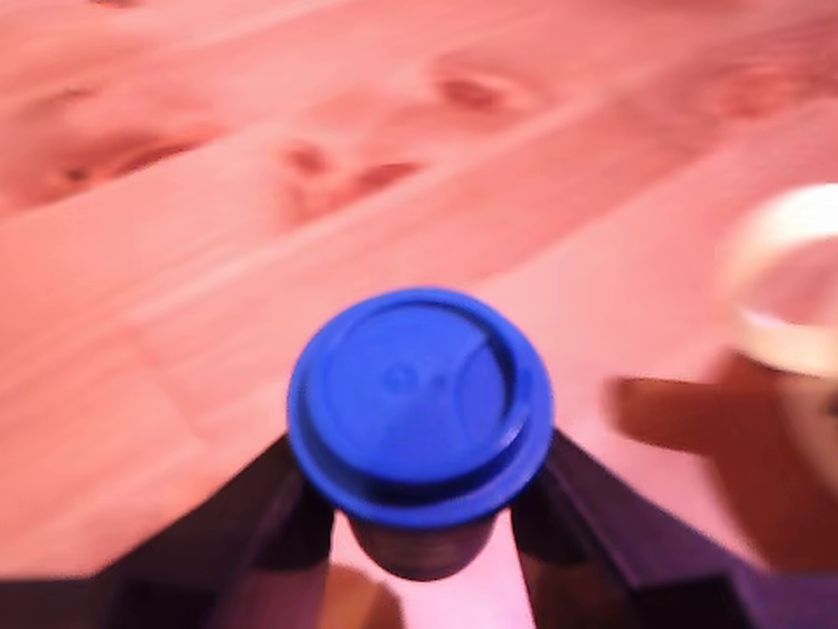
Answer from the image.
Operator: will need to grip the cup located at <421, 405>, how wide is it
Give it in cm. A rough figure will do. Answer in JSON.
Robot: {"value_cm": 3}
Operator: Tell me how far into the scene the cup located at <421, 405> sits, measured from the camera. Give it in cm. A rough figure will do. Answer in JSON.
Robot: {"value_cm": 10}
